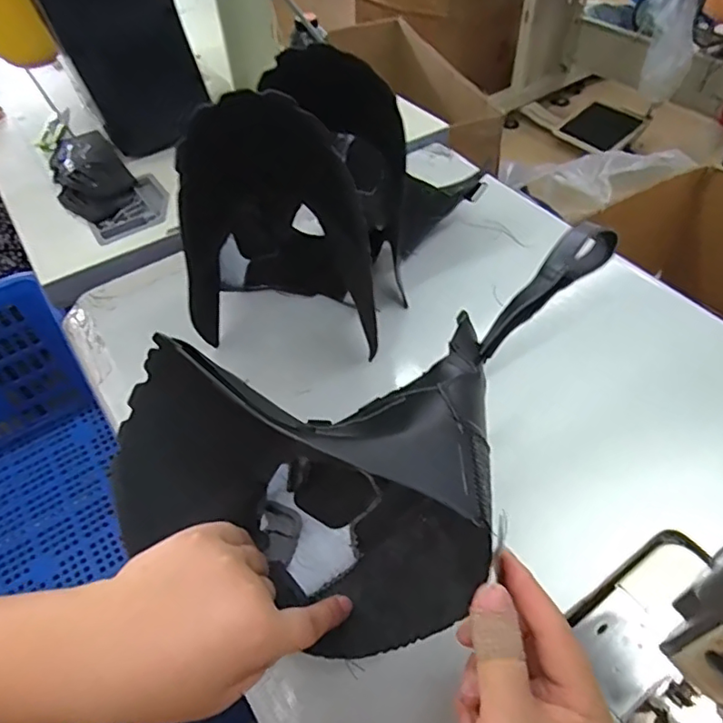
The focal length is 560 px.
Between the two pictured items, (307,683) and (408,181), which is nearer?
(307,683)

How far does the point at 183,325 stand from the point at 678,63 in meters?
1.67

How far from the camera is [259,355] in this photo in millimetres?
526

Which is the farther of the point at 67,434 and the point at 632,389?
the point at 67,434

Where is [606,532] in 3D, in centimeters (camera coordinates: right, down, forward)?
(17.7, 12.4, 40.8)

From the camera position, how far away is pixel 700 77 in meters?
1.64

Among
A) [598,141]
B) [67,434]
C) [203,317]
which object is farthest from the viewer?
[598,141]

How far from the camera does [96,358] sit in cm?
54.5

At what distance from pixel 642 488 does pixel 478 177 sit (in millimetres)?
354

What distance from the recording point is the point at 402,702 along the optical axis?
33.8 cm

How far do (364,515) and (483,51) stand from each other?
2.21 metres

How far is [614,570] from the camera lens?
390 mm

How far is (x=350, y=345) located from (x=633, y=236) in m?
0.63

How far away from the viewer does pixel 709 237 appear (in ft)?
3.08

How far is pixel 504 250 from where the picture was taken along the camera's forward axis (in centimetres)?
63.0

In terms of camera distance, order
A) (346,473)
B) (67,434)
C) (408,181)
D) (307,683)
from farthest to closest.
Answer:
(67,434) > (408,181) > (346,473) > (307,683)

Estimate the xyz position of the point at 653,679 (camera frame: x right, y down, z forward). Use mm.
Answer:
(178, 194, 344)

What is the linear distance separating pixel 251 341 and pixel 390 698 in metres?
0.32

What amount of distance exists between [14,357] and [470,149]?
0.93 metres

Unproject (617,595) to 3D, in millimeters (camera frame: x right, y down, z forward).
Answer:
(172, 158, 380)

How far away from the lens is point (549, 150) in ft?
7.09

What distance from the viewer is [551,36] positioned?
212.8 centimetres

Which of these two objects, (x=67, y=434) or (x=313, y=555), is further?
(x=67, y=434)
